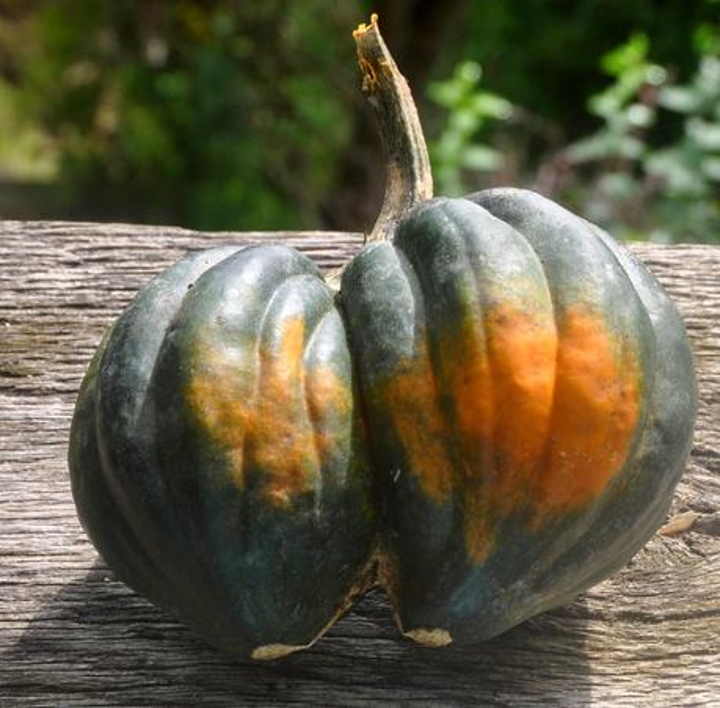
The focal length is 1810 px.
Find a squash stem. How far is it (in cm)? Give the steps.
Location: (392, 131)
Edges: (374, 14), (391, 236)
Apparent size = sqrt((391 - 374)^2 + (236 - 14)^2) = 223 px
True size: about 6.5 cm
Depth = focal length * true size / apparent size = 1810 * 6.5 / 223 = 52.8 cm
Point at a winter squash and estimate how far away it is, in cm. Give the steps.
Location: (389, 418)
Edges: (74, 493), (686, 343)
Apparent size = sqrt((686 - 74)^2 + (493 - 343)^2) = 630 px
True size: about 15.6 cm
Depth = focal length * true size / apparent size = 1810 * 15.6 / 630 = 44.8 cm
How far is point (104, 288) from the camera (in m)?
0.612
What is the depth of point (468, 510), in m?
0.443
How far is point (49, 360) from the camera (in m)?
0.598
